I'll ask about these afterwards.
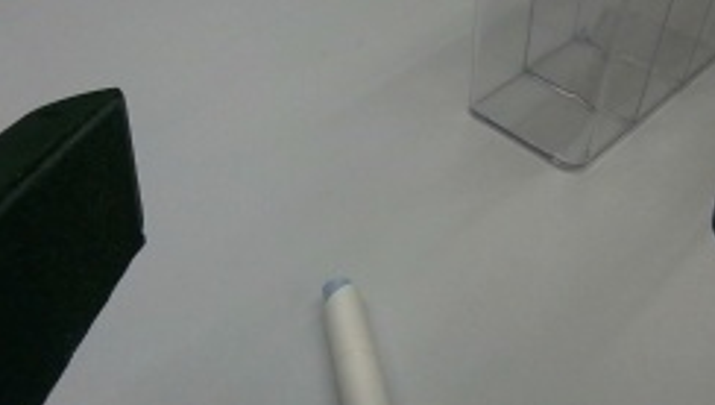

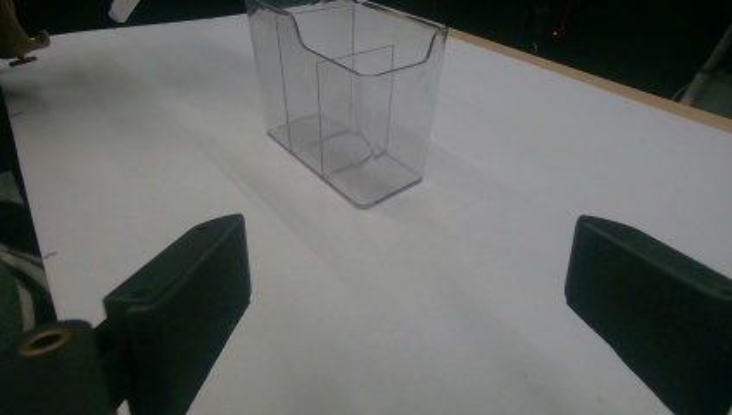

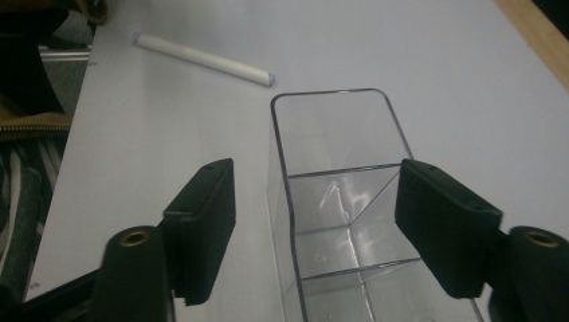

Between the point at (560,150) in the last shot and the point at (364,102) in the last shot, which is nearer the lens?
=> The point at (364,102) in the last shot
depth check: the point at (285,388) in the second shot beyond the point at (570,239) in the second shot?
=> No
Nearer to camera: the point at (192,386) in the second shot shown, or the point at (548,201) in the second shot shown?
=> The point at (192,386) in the second shot shown
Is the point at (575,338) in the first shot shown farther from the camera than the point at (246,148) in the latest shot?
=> No
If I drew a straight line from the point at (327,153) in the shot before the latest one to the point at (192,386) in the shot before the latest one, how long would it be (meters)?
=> 0.182 meters
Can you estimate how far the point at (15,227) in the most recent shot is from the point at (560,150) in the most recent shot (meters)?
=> 0.479 meters
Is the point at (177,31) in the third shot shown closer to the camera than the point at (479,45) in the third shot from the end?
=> No
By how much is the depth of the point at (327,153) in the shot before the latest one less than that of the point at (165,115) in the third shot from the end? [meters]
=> 0.059 meters
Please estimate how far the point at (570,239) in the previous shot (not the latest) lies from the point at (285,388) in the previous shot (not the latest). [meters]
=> 0.184 meters
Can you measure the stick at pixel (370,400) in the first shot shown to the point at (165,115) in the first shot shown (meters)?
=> 0.176 meters
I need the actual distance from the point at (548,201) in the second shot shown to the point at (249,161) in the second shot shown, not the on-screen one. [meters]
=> 0.213 meters
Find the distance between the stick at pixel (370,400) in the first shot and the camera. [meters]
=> 0.184 meters
